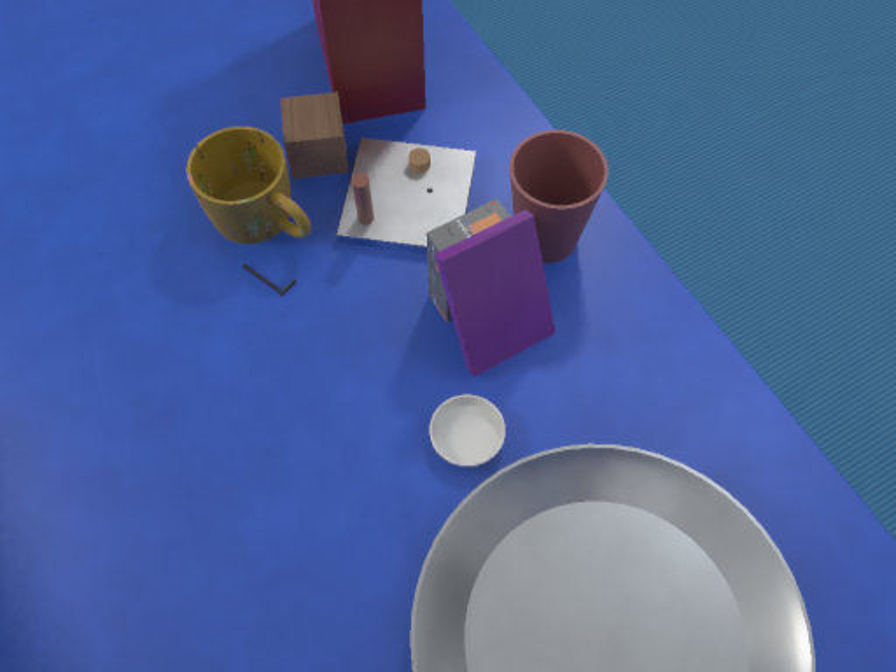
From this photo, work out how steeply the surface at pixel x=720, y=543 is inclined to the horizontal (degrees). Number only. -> 33
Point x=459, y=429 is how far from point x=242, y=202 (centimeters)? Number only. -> 24.6
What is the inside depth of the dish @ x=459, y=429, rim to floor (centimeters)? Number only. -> 0.9
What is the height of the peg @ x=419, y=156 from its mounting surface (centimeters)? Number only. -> 1.1
